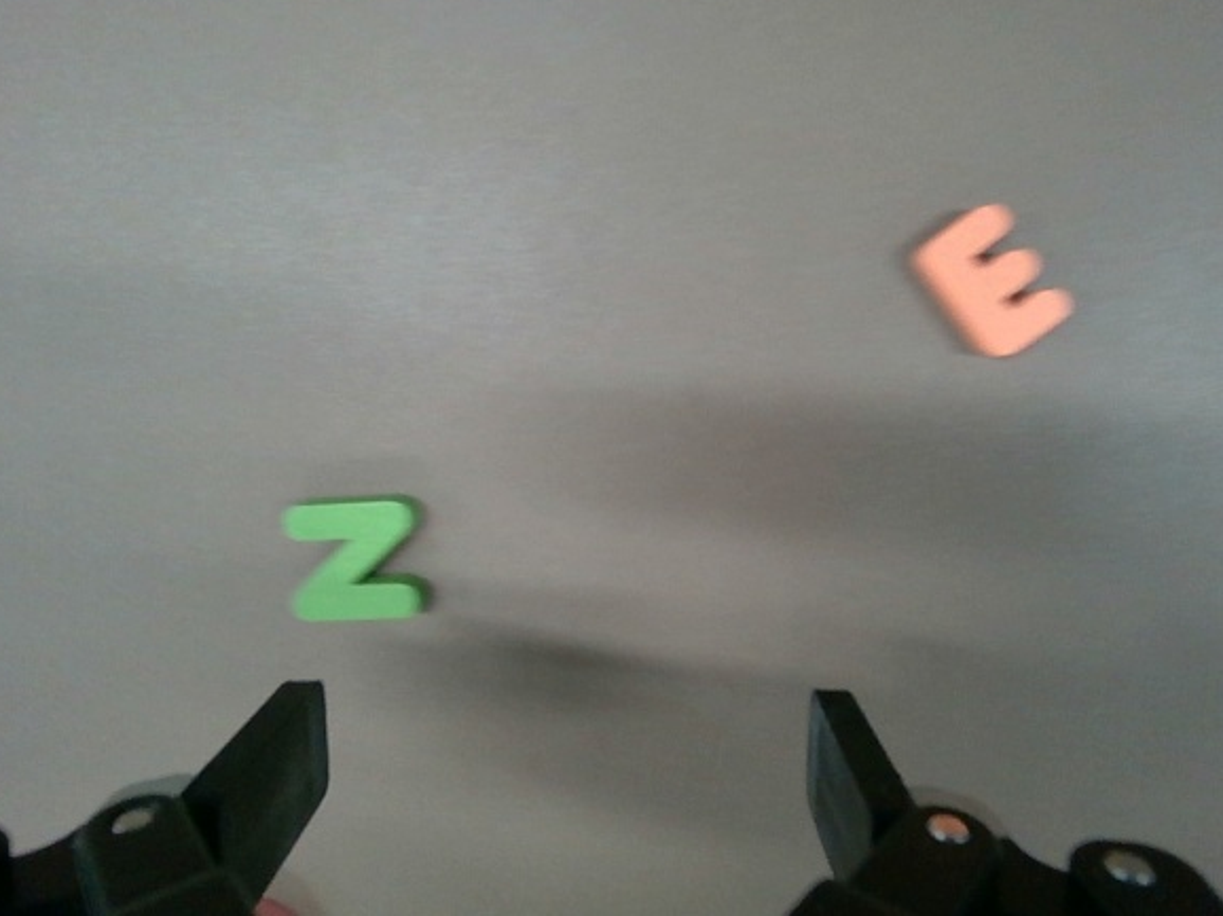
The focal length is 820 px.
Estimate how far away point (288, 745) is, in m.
0.134
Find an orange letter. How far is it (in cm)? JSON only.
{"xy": [978, 286], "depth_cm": 18.5}
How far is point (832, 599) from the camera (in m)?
0.201
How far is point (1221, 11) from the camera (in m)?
0.184
